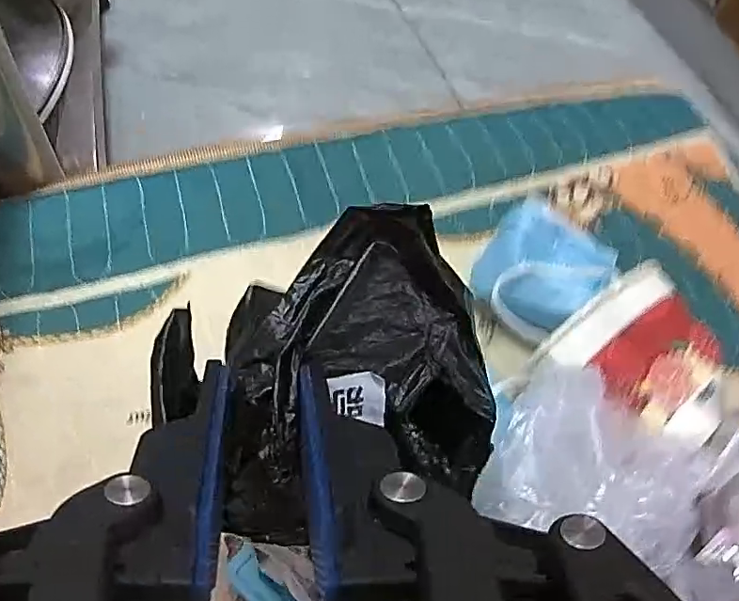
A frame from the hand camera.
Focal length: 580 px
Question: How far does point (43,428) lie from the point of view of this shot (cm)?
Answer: Roughly 21.1 cm.

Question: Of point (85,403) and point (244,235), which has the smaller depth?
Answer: Point (85,403) is nearer.

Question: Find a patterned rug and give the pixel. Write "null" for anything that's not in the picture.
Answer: (40,235)

